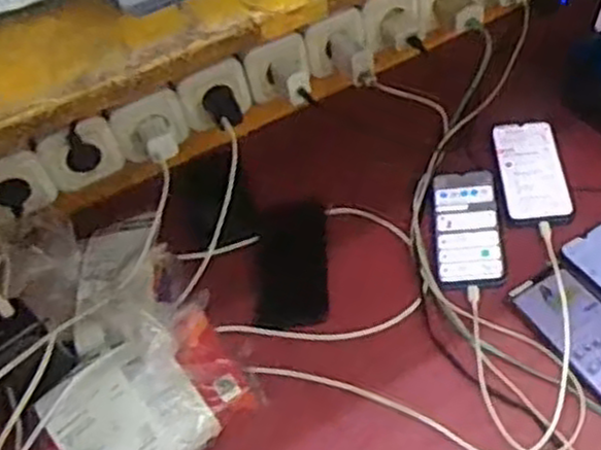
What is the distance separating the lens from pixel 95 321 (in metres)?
0.80

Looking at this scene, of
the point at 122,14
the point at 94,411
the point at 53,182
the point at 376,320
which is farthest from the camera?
the point at 53,182

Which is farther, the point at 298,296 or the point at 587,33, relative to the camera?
the point at 587,33

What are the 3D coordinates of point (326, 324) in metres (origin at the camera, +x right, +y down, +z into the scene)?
(0.030, 0.107, 0.856)

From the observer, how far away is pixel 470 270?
84.6 cm

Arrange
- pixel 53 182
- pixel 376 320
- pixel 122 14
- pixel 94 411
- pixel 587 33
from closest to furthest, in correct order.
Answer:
1. pixel 122 14
2. pixel 94 411
3. pixel 376 320
4. pixel 53 182
5. pixel 587 33

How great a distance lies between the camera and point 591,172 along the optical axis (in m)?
0.91

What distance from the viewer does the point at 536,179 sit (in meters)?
0.91

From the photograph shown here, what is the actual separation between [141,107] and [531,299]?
47.6cm

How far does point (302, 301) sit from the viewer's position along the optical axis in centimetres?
87.5

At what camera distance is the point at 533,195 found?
90.0 cm

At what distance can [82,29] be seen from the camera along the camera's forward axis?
509 mm

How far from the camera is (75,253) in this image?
87.5cm

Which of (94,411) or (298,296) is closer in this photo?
(94,411)

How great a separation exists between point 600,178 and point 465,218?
0.567 feet

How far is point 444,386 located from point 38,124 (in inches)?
18.09

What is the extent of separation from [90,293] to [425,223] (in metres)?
0.37

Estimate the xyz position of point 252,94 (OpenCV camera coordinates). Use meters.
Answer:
(-0.057, -0.159, 0.967)

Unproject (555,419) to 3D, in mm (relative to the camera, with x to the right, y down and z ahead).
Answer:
(230, 176, 698)

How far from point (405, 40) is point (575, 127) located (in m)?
0.24

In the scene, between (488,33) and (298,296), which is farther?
(488,33)

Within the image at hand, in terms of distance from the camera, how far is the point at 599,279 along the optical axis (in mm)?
806
